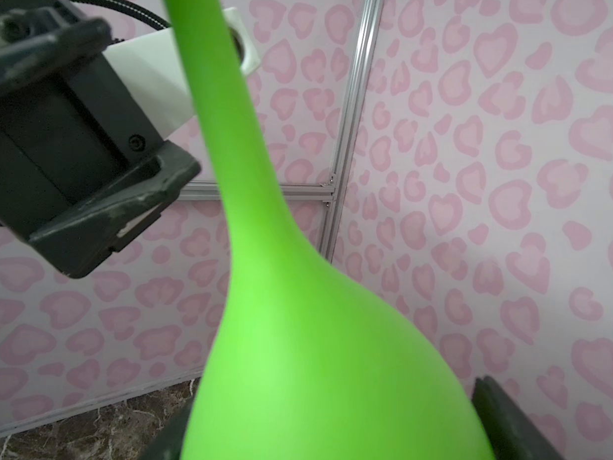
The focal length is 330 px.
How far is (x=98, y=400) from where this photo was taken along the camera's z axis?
0.73m

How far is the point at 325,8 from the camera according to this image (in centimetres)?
65.7

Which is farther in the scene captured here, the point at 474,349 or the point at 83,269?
the point at 474,349

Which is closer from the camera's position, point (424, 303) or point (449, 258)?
point (449, 258)

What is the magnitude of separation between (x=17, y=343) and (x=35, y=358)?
41 mm

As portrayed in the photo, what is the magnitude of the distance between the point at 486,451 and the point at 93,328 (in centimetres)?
79.0

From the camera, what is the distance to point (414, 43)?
615mm

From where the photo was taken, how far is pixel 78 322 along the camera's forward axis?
27.24 inches

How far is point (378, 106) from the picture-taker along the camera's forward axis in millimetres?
707

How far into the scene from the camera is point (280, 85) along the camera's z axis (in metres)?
0.68

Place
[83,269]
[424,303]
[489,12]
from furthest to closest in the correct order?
1. [424,303]
2. [489,12]
3. [83,269]

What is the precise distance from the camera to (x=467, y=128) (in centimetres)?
53.6

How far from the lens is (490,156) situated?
1.650 ft

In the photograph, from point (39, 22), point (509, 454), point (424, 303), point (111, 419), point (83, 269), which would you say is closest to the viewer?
point (509, 454)

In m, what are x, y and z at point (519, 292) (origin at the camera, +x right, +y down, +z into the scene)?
(0.325, 0.089, 0.477)

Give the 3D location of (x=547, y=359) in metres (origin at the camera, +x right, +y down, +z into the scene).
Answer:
(0.344, 0.172, 0.448)

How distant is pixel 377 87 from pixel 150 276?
1.969 ft

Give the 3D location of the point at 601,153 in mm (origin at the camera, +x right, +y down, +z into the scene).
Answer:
(379, -91, 380)

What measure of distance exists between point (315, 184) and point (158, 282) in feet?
1.26

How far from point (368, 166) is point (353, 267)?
231 millimetres

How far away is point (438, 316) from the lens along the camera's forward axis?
0.61 m

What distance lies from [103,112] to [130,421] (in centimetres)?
67.4

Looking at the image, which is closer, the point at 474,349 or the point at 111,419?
the point at 474,349
